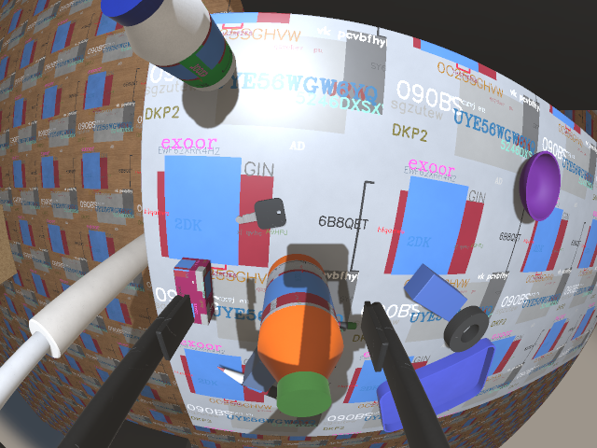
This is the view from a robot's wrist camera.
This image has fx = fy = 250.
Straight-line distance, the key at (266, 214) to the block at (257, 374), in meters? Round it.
0.18 meters
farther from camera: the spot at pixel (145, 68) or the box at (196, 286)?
the spot at pixel (145, 68)
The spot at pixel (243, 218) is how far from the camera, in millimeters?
230 millimeters
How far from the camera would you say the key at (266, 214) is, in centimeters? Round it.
23 centimeters
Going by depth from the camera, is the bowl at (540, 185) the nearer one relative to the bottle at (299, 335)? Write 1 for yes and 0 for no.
0
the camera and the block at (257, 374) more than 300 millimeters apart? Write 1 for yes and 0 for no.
0
